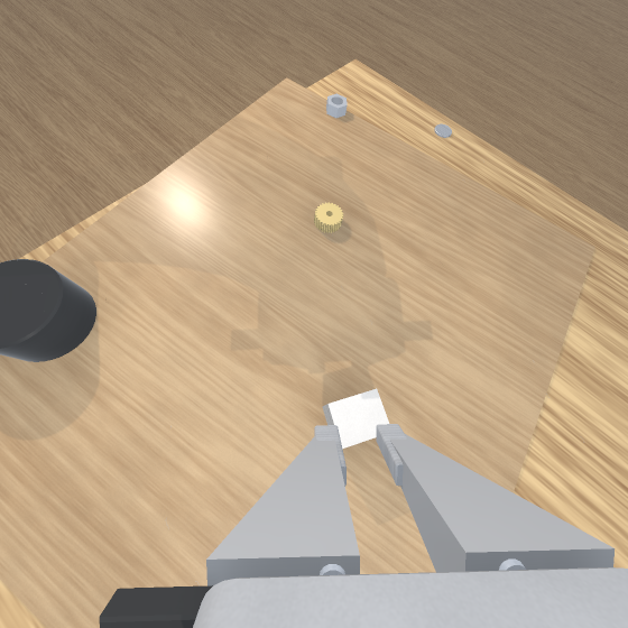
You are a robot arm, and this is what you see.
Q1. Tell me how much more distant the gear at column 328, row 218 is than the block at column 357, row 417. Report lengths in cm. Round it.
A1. Close to 7 centimetres.

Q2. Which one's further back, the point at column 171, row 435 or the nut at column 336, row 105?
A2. The nut at column 336, row 105 is more distant.

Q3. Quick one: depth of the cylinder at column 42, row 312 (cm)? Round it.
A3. Close to 16 centimetres.

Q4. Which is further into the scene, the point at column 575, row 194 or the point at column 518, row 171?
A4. The point at column 575, row 194 is the more distant one.

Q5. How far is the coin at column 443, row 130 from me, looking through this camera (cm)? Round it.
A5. Estimated at 30 centimetres.

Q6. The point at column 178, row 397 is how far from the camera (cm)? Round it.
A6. It's roughly 18 centimetres from the lens.

